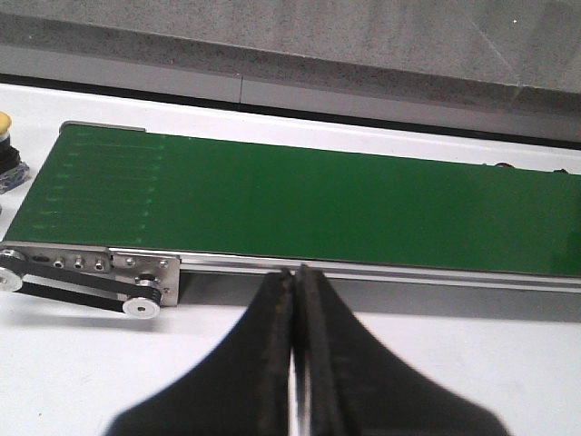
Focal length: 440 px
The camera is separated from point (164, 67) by 0.574 m.
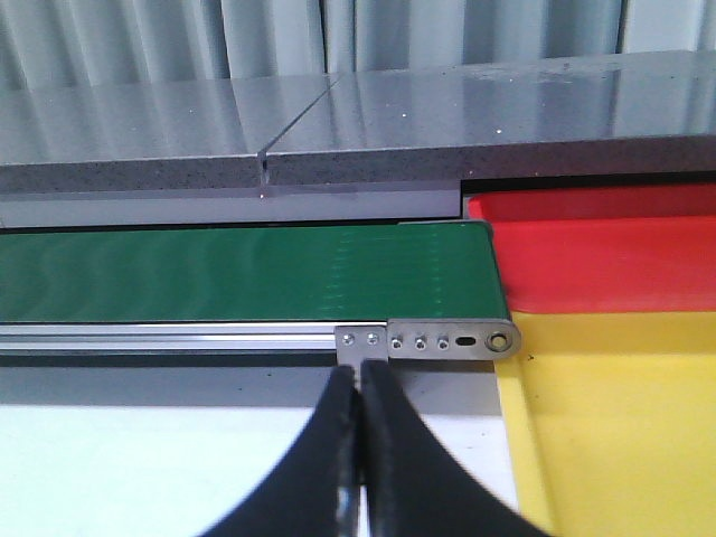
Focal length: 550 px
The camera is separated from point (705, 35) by 1.087 m.
